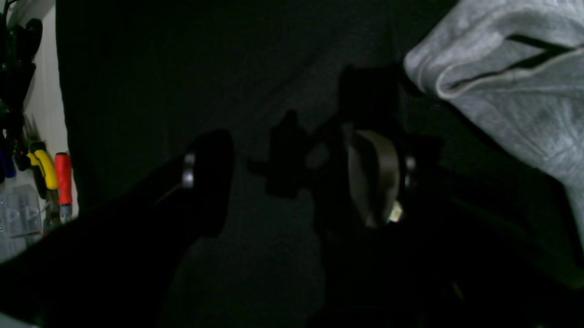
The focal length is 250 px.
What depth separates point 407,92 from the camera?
16.6 centimetres

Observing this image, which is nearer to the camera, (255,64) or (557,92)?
(557,92)

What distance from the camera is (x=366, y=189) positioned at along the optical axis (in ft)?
0.278

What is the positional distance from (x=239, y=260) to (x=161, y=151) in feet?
0.512

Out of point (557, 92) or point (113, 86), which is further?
point (113, 86)

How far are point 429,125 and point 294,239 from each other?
0.444 ft

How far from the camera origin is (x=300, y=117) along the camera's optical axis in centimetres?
20.4

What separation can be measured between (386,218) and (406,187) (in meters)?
0.011

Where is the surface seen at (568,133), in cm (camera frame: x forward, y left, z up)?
(12.5, -14.0, 1.7)

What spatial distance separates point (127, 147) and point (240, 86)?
7.63 inches

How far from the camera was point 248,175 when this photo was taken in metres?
0.231

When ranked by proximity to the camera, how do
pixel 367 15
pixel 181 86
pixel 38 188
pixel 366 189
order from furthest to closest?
pixel 38 188 → pixel 181 86 → pixel 367 15 → pixel 366 189

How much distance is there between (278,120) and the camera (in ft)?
0.700

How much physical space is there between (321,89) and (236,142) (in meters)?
0.095

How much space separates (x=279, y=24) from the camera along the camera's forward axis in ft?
0.691

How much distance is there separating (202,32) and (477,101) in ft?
0.820

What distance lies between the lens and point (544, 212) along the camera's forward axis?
0.135 meters

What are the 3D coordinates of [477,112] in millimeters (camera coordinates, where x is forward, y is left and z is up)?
(144, -106, 32)

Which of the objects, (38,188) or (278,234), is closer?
(278,234)

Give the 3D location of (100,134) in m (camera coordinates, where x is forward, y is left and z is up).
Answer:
(0.347, 0.278, 0.046)

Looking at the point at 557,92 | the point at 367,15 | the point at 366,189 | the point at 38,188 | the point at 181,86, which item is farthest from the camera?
the point at 38,188

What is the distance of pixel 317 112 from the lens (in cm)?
19.7

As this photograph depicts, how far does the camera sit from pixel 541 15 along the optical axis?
0.125 meters
